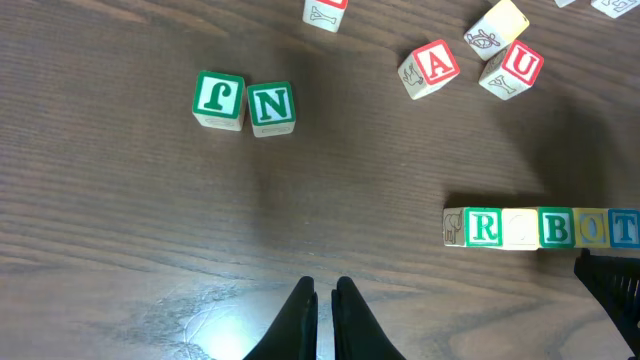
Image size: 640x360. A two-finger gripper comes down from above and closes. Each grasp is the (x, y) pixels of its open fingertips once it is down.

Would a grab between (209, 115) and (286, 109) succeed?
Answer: No

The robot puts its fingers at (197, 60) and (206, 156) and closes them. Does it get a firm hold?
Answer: Yes

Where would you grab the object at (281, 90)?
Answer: [[244, 148], [252, 76]]

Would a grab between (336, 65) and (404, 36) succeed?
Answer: No

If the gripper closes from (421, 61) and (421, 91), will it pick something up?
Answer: No

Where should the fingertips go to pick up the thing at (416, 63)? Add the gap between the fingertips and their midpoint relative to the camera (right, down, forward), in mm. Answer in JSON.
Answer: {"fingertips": [[421, 44], [421, 109]], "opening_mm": 56, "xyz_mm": [80, -84, 261]}

